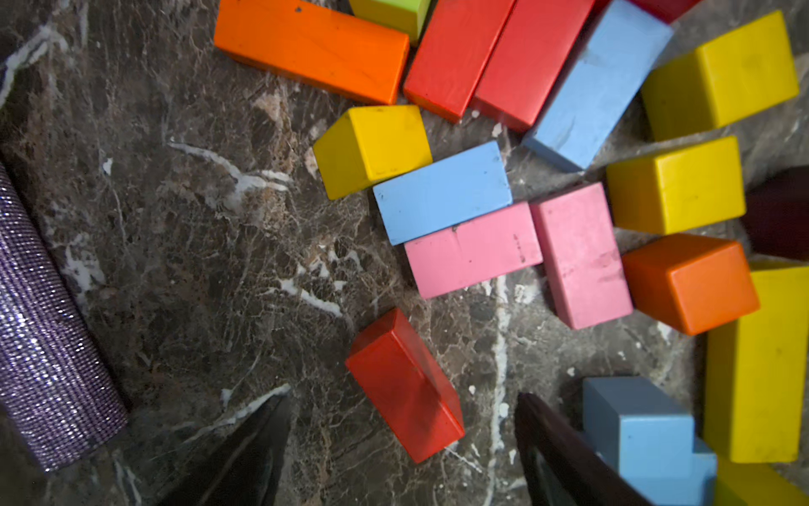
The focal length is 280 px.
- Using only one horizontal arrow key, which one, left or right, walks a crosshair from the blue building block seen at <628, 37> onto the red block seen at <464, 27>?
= left
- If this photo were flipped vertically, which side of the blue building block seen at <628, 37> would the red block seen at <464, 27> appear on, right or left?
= left
